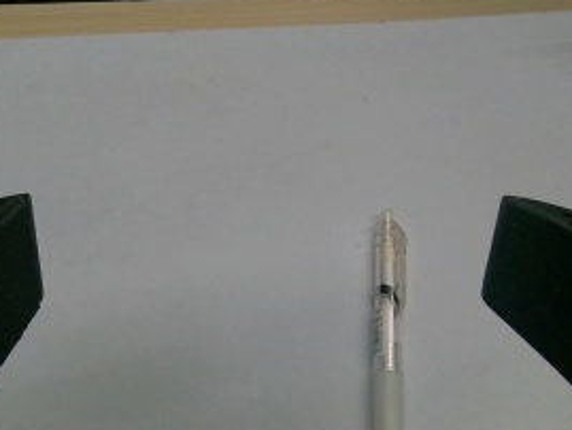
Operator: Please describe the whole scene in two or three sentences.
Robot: A pen with a transparent upper part and a pale grip lies on a plain, light grey surface. Two dark gripper jaws are visible at the left and right edges of the image. A light wood-coloured strip runs along the top.
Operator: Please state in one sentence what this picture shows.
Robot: The picture shows a clear and white pen lying on a pale surface between the two dark jaws of a gripper.
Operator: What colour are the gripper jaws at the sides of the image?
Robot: Black or very dark
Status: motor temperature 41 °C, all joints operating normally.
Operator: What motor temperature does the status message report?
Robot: The reported motor temperature is 41 °C.
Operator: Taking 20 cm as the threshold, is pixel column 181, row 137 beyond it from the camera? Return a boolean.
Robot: true
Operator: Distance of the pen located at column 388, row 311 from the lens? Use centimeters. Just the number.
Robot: 22.5
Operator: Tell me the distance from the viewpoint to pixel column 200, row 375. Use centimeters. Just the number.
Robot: 18.8
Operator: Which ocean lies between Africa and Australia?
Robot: The Indian Ocean lies between Africa and Australia.
